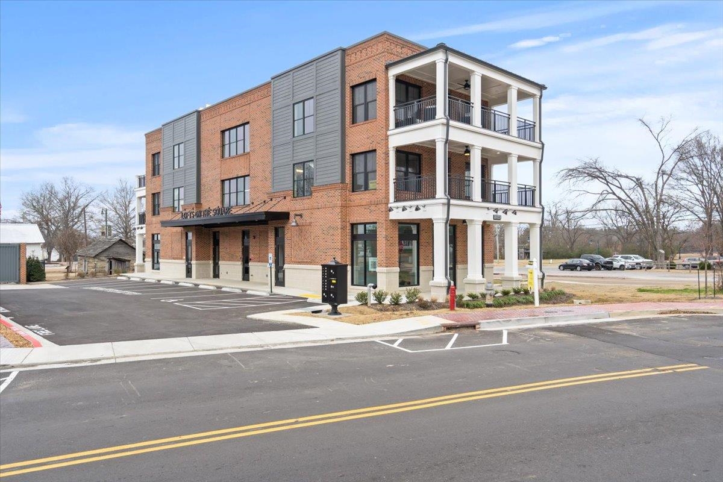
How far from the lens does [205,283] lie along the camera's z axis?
30141 millimetres

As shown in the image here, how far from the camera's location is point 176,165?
37281 millimetres

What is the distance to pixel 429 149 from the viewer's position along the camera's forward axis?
930 inches

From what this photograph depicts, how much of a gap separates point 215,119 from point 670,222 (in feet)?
189

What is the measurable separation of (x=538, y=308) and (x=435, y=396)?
12468mm

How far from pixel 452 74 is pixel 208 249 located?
830 inches

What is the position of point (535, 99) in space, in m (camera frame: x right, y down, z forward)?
(9.16, -7.45, 25.83)

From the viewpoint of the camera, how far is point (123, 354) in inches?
421

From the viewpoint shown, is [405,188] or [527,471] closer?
[527,471]

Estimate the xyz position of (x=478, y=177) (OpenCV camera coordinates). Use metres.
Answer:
(5.16, -2.81, 21.69)

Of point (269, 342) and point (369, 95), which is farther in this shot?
point (369, 95)

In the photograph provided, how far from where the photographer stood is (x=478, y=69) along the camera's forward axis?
72.1ft

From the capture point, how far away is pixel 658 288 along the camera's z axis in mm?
29906

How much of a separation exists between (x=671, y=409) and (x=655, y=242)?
207 ft

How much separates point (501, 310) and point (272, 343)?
930cm

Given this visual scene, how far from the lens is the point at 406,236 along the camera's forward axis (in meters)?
23.1

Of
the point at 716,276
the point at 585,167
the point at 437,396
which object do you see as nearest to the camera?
the point at 437,396

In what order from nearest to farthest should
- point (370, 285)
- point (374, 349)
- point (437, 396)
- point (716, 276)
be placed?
point (437, 396), point (374, 349), point (370, 285), point (716, 276)

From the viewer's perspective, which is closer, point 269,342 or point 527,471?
point 527,471

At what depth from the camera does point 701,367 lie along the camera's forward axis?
9.52 meters

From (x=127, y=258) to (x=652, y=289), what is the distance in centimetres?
4364

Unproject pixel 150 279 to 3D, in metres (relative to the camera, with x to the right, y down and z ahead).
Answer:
(-15.27, 2.82, 35.53)

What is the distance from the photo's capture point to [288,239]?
2683 cm
